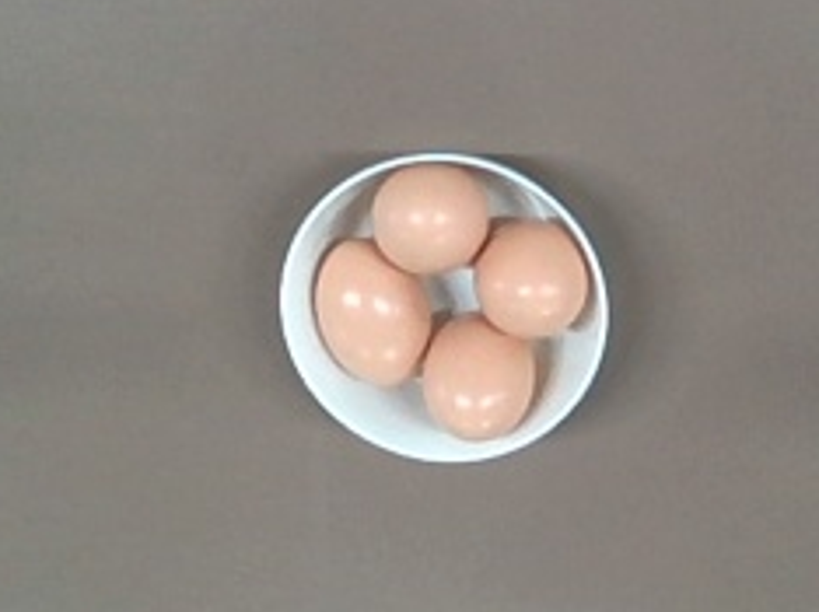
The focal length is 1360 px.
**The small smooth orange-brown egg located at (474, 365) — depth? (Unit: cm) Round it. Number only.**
49

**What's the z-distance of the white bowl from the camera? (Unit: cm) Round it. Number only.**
52

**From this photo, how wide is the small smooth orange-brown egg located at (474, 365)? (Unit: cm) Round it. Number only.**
4

